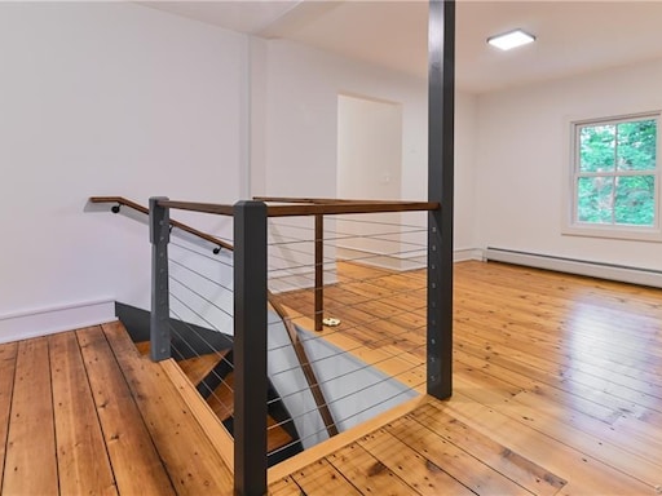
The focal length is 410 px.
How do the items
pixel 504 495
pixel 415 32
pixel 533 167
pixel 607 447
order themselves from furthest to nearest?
pixel 533 167 > pixel 415 32 > pixel 607 447 > pixel 504 495

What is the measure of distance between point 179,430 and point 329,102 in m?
3.18

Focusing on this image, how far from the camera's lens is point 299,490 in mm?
1249

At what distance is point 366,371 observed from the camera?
2.22 m

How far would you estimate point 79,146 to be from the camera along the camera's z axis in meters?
2.72

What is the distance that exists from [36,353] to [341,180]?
4.11 metres

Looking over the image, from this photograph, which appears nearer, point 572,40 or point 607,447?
point 607,447

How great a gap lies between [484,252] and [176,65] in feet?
14.1

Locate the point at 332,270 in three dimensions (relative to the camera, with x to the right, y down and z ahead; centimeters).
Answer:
(3, 22, 402)

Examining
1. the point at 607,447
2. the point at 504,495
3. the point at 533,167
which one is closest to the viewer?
the point at 504,495

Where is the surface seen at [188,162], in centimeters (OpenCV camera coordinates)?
(-109, -66, 316)

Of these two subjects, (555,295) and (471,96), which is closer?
(555,295)

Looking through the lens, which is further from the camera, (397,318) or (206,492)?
(397,318)

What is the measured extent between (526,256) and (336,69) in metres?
3.17

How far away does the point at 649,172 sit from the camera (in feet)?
13.1

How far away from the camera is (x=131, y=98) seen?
2886 millimetres

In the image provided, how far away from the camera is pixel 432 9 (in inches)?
65.8

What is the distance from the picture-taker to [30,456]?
145cm

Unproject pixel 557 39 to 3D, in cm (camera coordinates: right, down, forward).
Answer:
(194, -178, 341)

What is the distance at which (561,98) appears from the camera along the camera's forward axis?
459 cm

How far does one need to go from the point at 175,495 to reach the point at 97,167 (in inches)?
90.2

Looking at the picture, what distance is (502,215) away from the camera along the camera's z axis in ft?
17.3

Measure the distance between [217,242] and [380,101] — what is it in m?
2.63
